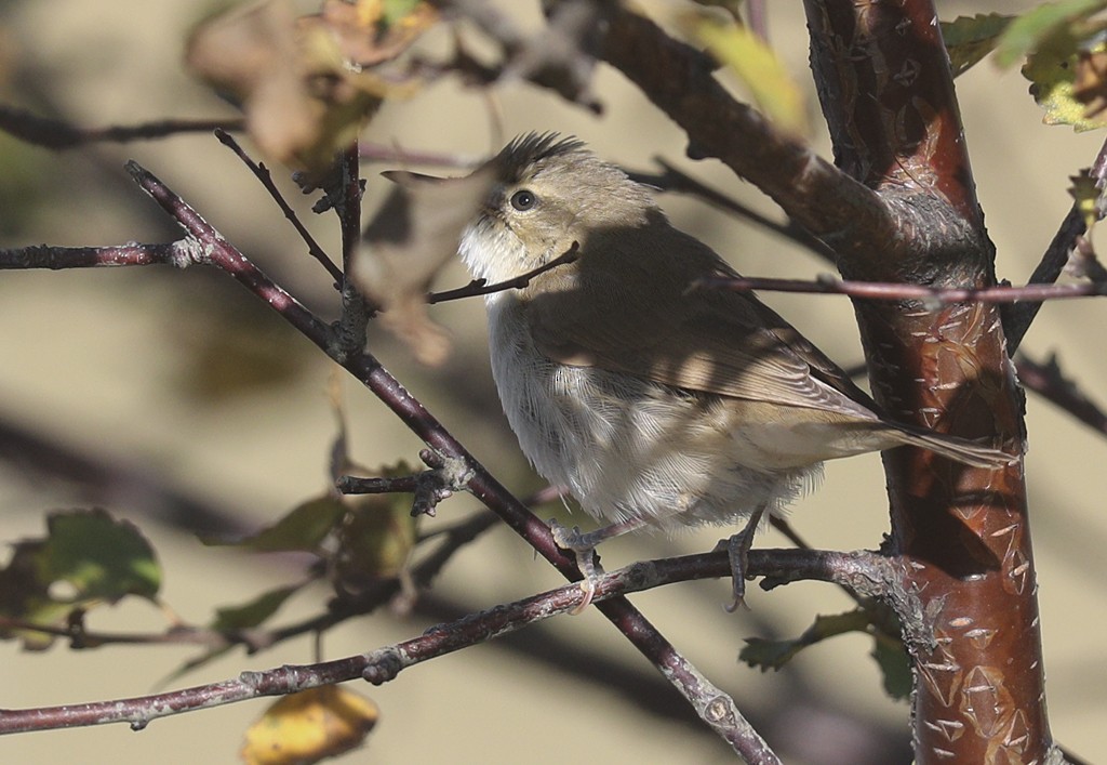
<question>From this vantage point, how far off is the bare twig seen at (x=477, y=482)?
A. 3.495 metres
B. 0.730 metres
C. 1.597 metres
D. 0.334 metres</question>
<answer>D. 0.334 metres</answer>
